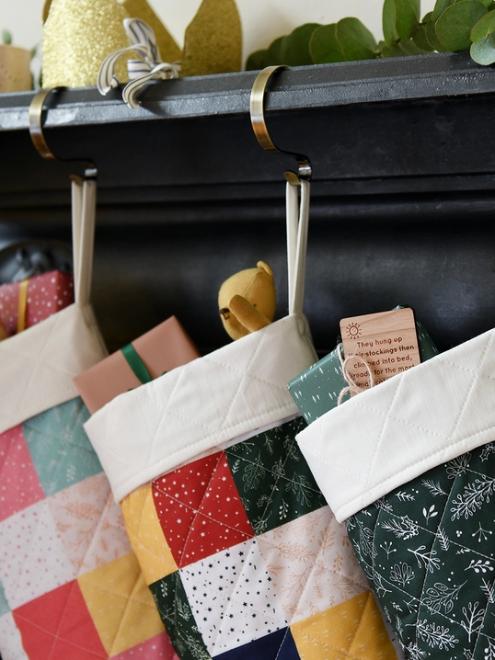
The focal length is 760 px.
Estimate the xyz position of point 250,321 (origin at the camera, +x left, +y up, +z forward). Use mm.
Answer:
(-3, 9, 758)

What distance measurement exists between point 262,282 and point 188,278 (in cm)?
20

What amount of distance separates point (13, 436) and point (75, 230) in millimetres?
256

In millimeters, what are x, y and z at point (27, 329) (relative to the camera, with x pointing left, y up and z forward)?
(268, 1, 912)

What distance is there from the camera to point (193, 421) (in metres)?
0.76

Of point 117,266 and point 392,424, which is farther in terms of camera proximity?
point 117,266

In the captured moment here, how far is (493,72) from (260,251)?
37 cm

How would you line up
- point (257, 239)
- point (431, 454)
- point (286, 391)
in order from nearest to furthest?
point (431, 454) < point (286, 391) < point (257, 239)

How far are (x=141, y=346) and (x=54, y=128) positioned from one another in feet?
0.85

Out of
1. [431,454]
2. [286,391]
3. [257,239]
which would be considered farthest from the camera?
[257,239]

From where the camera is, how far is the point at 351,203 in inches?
33.9

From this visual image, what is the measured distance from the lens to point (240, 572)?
2.44ft

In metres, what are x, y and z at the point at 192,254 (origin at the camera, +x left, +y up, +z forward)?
(0.07, 0.10, 0.96)

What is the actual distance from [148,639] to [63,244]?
20.8 inches

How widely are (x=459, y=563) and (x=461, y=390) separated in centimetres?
14

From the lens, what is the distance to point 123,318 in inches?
40.0

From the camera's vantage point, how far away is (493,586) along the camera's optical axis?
2.03 ft

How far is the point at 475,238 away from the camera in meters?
0.81

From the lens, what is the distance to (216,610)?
752 millimetres

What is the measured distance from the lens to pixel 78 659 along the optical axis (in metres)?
0.86

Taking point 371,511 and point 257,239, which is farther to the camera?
point 257,239

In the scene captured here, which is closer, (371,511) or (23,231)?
(371,511)

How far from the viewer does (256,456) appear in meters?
0.75
